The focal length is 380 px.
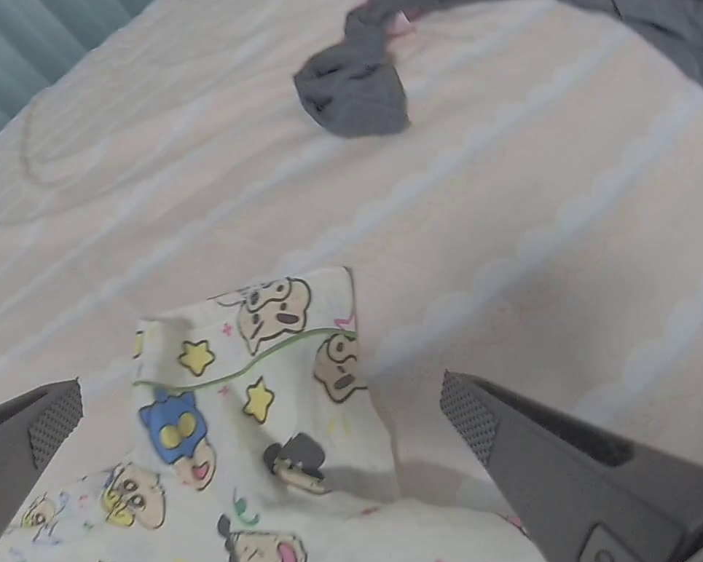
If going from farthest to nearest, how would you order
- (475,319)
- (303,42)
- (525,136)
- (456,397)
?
(303,42), (525,136), (475,319), (456,397)

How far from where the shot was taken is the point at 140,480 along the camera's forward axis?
0.568ft

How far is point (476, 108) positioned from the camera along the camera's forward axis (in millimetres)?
243

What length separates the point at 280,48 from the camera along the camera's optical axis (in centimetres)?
34.3

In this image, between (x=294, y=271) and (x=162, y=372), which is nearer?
(x=162, y=372)

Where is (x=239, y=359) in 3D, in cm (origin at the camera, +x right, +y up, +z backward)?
(-5.9, -4.4, -20.2)

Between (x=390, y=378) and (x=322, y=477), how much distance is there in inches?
2.22

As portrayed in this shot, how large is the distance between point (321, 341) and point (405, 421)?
0.178 ft

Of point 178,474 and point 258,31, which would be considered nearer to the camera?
point 178,474

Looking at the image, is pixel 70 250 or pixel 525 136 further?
pixel 70 250

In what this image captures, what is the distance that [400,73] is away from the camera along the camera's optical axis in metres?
0.278

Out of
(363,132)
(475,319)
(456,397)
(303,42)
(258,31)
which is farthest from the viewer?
(258,31)

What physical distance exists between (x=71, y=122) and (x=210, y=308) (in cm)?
51.9

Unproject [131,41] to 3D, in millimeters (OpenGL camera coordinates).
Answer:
(-433, 481, -572)

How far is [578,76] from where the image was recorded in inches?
8.98

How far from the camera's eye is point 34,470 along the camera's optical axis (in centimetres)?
6.1

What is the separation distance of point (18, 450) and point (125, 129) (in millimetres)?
426

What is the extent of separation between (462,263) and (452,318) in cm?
3.0

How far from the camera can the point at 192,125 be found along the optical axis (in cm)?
32.7

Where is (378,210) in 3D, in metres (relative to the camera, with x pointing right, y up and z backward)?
(0.017, 0.042, -0.232)

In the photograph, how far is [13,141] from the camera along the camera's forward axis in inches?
22.47

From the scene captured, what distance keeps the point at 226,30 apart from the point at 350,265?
1.357 feet

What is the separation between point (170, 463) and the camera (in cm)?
17.3
